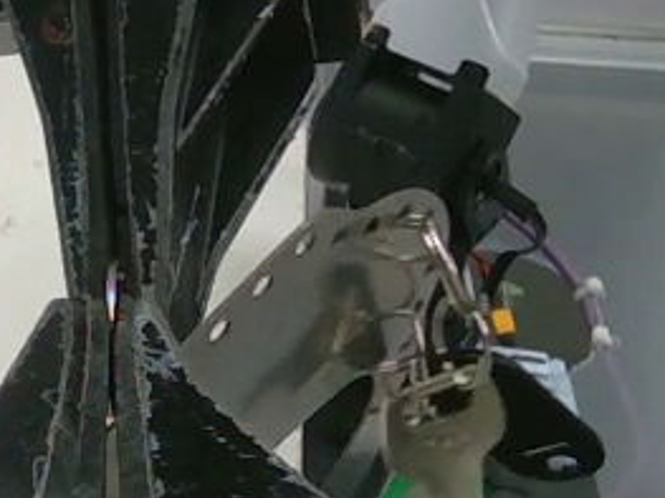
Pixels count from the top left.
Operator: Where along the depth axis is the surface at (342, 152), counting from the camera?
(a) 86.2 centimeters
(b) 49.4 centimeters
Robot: b
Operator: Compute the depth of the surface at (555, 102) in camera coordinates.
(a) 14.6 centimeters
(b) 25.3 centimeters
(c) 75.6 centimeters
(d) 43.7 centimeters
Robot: c
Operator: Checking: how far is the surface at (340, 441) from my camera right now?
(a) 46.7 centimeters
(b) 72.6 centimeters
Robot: a
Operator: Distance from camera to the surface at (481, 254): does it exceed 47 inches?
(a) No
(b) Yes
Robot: a
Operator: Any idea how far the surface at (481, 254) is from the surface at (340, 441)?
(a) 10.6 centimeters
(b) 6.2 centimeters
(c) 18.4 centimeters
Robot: c
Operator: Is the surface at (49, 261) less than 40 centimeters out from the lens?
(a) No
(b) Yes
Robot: a
